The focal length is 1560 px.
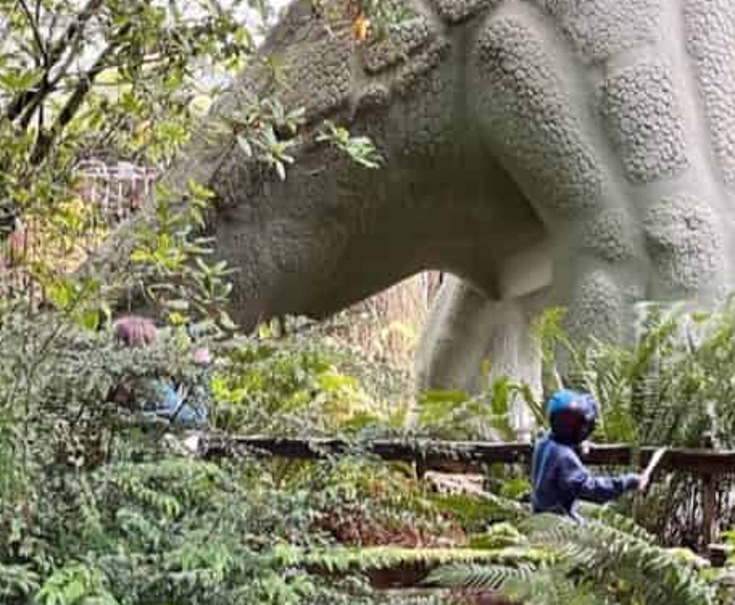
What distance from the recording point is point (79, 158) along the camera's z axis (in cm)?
480

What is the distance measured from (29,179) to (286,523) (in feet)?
5.89

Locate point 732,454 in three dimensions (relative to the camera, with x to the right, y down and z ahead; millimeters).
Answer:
(1161, 480, 5020)

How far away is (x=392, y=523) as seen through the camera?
5.08 m

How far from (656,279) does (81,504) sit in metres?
3.88

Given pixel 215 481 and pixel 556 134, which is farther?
pixel 556 134

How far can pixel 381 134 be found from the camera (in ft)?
20.1

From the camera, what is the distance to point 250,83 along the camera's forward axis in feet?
19.5

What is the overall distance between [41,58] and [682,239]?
2.57 meters

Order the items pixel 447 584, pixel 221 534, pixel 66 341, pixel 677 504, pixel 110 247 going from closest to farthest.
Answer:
pixel 221 534
pixel 66 341
pixel 447 584
pixel 110 247
pixel 677 504

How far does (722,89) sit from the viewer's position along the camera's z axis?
6.16 metres

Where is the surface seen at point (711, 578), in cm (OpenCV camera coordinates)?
(78, 62, 359)

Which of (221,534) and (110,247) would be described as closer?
(221,534)

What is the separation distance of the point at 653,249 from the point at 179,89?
6.96ft

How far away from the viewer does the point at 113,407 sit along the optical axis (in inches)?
115

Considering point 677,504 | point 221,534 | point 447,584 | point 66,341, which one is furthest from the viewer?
point 677,504

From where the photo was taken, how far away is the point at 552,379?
6.15 m

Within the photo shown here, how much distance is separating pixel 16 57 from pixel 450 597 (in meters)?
2.22

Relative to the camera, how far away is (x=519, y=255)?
6997mm

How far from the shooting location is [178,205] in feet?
17.6

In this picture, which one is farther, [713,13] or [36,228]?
[713,13]

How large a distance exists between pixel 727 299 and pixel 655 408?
1.70ft

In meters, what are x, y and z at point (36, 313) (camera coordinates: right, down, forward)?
(-0.73, 0.02, 3.42)
